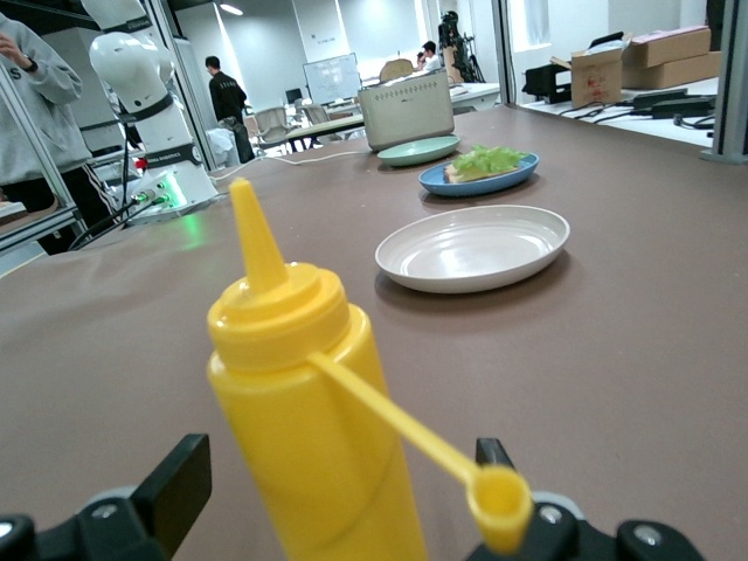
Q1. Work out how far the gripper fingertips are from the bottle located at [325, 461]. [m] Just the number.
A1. 0.048

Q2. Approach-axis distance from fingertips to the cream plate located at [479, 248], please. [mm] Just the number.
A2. 336

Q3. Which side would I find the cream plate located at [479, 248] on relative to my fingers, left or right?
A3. right

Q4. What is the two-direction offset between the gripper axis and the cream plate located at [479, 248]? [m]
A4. 0.126 right and 0.058 up

